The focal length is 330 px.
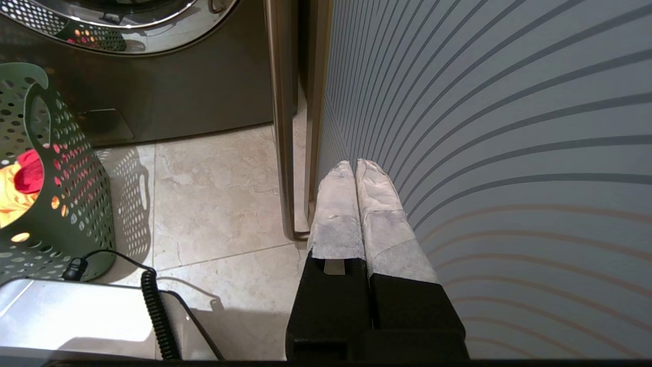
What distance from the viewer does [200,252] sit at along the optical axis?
763mm

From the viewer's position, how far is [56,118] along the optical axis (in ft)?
1.98

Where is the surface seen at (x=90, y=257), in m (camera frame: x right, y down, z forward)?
(-0.470, 0.146, 0.647)

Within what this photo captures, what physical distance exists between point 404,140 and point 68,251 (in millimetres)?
630

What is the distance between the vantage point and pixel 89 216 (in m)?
0.65

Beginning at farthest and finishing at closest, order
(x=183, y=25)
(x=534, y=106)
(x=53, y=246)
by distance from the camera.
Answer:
1. (x=183, y=25)
2. (x=53, y=246)
3. (x=534, y=106)

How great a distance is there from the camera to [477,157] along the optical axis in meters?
0.20

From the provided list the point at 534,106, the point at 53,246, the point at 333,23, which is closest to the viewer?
the point at 534,106

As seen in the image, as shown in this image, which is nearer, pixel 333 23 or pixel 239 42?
pixel 333 23

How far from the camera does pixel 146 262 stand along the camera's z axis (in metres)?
0.74

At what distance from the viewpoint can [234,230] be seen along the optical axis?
0.80m

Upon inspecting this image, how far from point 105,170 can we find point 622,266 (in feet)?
3.14

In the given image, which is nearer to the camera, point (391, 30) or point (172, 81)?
point (391, 30)

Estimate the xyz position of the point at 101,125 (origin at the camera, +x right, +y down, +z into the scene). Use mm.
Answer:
(-570, -145, 823)

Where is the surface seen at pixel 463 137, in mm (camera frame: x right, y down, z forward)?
(84, -28, 203)

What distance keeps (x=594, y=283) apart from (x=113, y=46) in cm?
82.6

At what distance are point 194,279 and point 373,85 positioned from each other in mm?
625

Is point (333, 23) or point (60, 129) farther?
point (60, 129)

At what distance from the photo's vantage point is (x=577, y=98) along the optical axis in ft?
0.44

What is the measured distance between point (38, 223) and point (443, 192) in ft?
1.93

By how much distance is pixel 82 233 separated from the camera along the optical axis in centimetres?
60.4

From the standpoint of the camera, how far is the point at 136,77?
73.6cm

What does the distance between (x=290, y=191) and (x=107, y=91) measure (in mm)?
529
